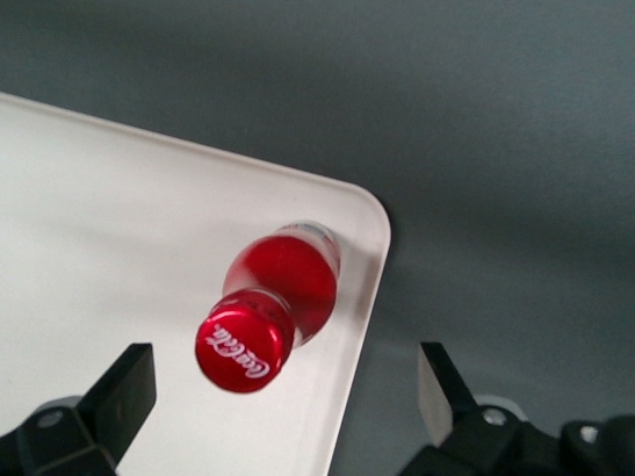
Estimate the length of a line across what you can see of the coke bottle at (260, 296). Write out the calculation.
Physical size ≈ 5.1 cm
Edges: (230, 268), (307, 340)
Size in pixels = √((307 - 230)² + (340 - 268)²) = 105 px
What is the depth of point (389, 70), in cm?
32.5
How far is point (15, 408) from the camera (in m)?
0.34
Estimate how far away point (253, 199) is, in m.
0.33
